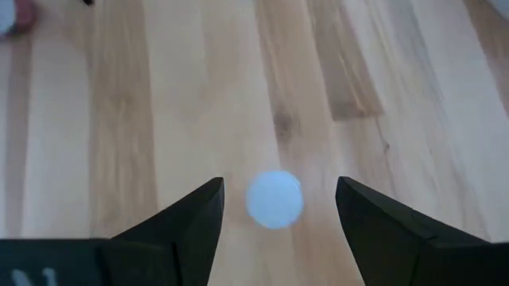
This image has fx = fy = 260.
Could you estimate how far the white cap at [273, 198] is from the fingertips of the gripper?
1.0 centimeters.
